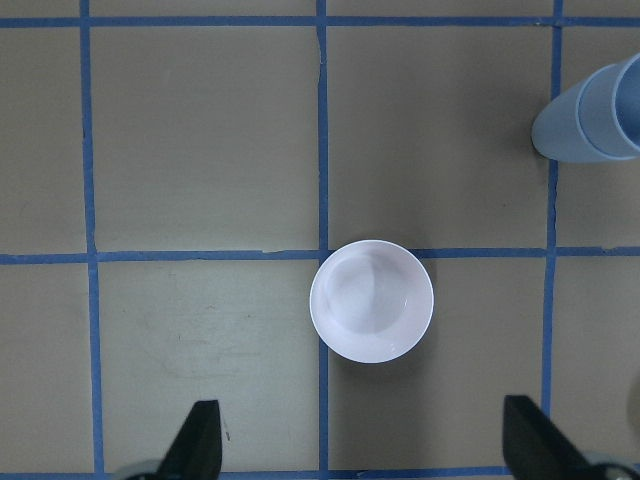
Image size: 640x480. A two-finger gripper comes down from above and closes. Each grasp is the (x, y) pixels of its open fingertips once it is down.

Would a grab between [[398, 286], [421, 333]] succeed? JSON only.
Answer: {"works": false, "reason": "slips"}

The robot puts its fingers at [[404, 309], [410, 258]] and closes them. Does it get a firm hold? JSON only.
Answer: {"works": false, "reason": "too_narrow"}

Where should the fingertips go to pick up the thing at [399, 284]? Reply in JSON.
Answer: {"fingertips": [[380, 288], [425, 258]]}

